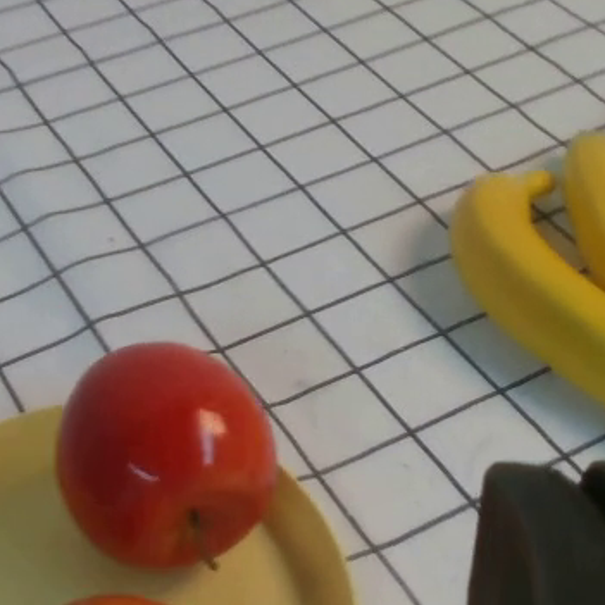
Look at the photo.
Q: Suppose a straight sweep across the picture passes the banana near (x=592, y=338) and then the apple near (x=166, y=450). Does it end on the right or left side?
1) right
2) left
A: 2
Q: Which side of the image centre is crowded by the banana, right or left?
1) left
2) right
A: 2
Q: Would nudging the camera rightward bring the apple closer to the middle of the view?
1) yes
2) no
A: 2
